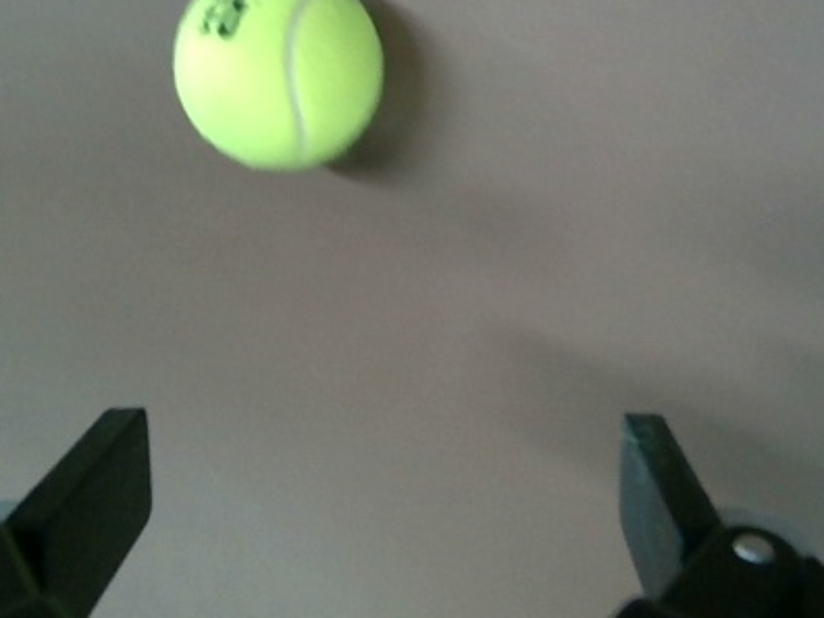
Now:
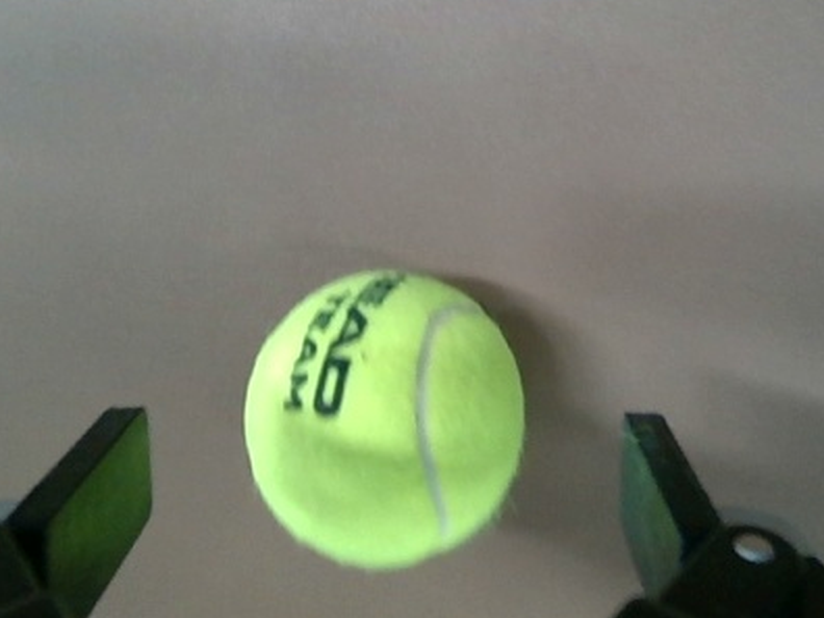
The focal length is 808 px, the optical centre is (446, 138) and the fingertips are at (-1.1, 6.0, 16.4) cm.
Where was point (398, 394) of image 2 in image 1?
[276, 29]
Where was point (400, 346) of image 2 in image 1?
[283, 0]
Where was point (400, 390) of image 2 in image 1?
[278, 26]
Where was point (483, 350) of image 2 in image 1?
[346, 15]
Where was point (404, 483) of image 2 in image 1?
[274, 87]
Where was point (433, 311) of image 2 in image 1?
out of view
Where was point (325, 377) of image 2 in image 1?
[228, 14]
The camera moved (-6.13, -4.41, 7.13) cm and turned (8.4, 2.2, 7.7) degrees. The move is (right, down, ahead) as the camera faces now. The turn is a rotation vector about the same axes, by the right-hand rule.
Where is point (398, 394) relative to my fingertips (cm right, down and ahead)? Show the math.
Match in image 1: (276, 29)
Lens distortion: small
Corrected for the turn = (276, 29) rotated by (-8.4, -2.2, -7.7) degrees = (239, 173)
Disparity in y = 173 - 394 = -221 px
Pixels from centre = 173 - 138 = 35 px
Depth = (focal length * move down - pixels from centre * move ahead) / disparity = (808 * (-4.41) - 35 * 7.13) / (-221) = (-3563.28 - 249.55) / (-221) = -3812.83 / (-221) = 17.3 cm
Right of the camera = (x - centre x) * depth / focal length = (398 - 446) * 17.3 / 808 = -1.0 cm
Down from the camera = (y - centre y) * depth / focal length = (394 - 138) * 17.3 / 808 = 5.5 cm
Offset = (right, down, depth) - fingertips = (-1.0, 5.5, 17.3) - (-1.1, 6.0, 16.4) = (0.1, -0.5, 0.9) cm
Is that point where the fingertips would close? maybe
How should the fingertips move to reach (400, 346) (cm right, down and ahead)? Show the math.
Match in image 1: (283, 0)
Lens distortion: small
Corrected for the turn = (283, 0) rotated by (-8.4, -2.2, -7.7) degrees = (244, 144)
Disparity in y = 144 - 346 = -202 px
Pixels from centre = 144 - 138 = 6 px
Depth = (focal length * move down - pixels from centre * move ahead) / disparity = (808 * (-4.41) - 6 * 7.13) / (-202) = (-3563.28 - 42.78) / (-202) = -3606.06 / (-202) = 17.9 cm
Right of the camera = (x - centre x) * depth / focal length = (400 - 446) * 17.9 / 808 = -1.0 cm
Down from the camera = (y - centre y) * depth / focal length = (346 - 138) * 17.9 / 808 = 4.6 cm
Offset = (right, down, depth) - fingertips = (-1.0, 4.6, 17.9) - (-1.1, 6.0, 16.4) = (0.1, -1.4, 1.5) cm
Is that point where the fingertips would close? no
